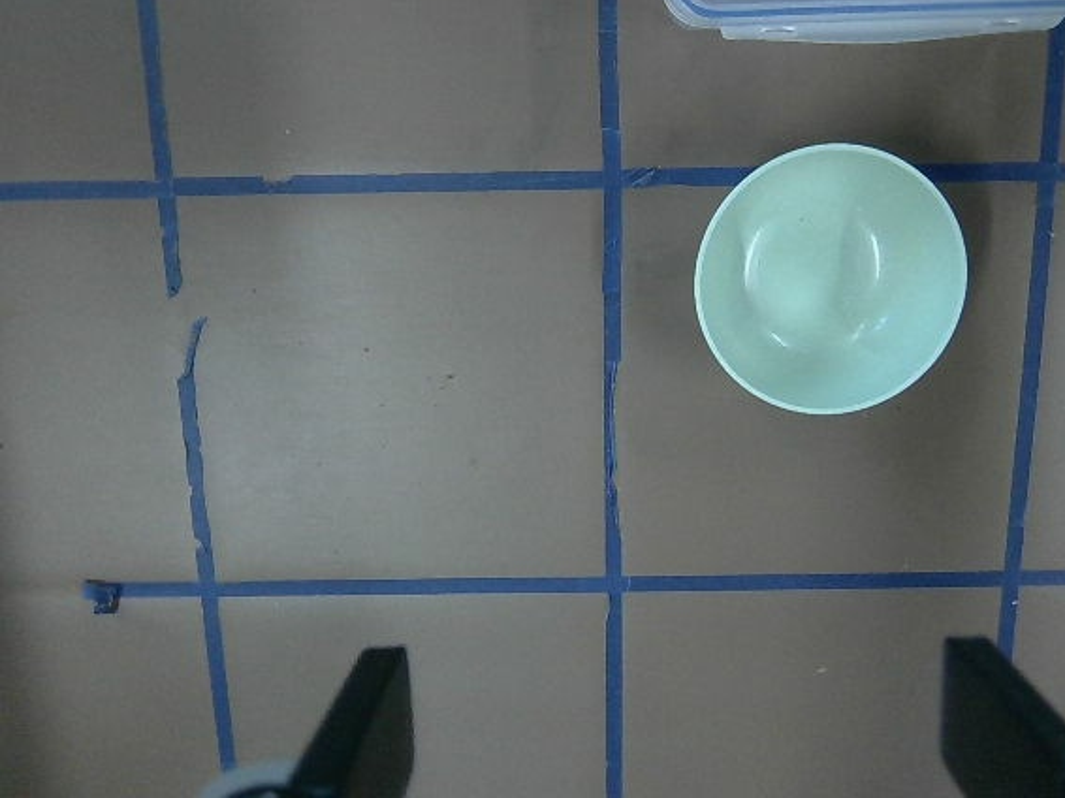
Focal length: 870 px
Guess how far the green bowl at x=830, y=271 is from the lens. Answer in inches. 18.8 inches
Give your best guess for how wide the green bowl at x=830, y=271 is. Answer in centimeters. 13.3 centimeters
